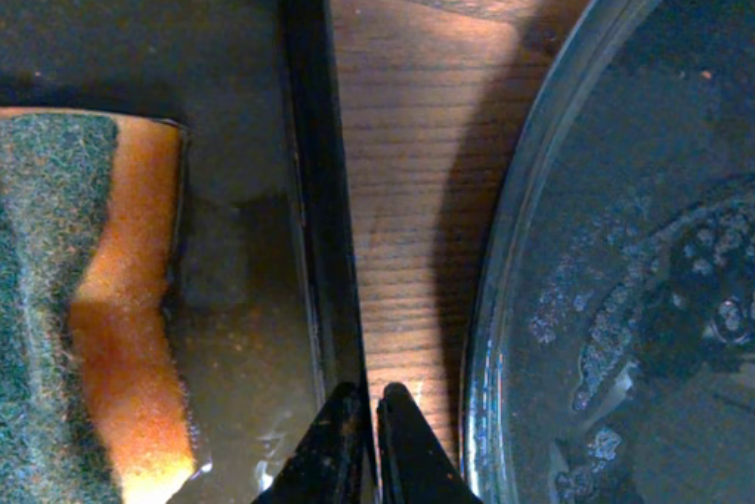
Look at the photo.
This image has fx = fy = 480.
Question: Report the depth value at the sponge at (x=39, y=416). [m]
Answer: 0.099 m

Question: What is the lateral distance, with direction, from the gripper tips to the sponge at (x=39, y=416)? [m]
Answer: left by 0.068 m

